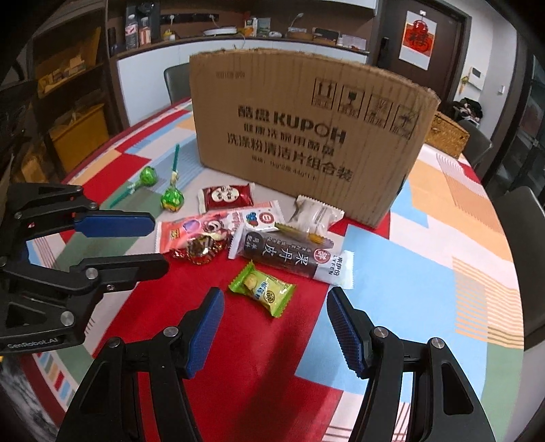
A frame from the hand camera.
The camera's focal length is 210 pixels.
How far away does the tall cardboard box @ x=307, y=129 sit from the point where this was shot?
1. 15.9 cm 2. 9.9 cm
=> 1.
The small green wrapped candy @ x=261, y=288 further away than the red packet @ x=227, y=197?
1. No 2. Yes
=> 1.
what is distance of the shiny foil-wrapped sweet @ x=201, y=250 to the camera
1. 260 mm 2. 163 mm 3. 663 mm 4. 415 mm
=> 2.
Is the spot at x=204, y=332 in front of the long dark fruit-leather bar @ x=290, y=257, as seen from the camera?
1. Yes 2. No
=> 1.
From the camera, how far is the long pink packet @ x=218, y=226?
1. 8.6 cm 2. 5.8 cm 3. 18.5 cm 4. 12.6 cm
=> 3.
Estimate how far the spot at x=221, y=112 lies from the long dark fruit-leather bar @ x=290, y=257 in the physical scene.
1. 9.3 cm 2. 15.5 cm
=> 2.
